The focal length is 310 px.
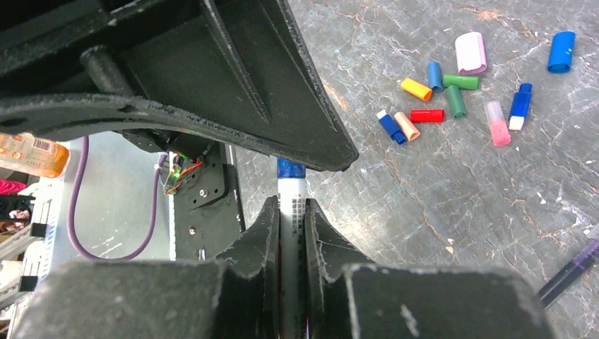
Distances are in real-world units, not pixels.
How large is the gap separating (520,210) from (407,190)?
0.295 ft

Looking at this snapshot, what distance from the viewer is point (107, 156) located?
60.0cm

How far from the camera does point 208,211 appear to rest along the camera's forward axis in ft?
1.359

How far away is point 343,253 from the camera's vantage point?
0.081 metres

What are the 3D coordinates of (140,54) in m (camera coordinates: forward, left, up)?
(0.101, 0.052, 0.039)

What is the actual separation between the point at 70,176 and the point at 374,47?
669mm

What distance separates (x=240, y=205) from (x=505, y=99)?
0.308 meters

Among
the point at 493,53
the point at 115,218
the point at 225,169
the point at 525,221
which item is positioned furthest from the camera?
the point at 115,218

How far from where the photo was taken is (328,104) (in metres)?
0.121

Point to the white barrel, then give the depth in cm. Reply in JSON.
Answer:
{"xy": [291, 188], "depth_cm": 12.1}

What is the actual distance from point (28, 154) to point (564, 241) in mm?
846

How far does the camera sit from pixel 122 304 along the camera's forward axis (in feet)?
0.104

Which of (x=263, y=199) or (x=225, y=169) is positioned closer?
(x=263, y=199)

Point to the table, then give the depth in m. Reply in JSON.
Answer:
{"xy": [459, 204], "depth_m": 0.266}

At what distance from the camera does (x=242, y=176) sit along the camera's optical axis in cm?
40.6

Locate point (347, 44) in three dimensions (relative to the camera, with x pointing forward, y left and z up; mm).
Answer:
(384, -62, 159)

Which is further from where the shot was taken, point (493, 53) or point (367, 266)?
point (493, 53)

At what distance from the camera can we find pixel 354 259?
0.078 m

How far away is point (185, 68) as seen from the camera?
0.347 feet
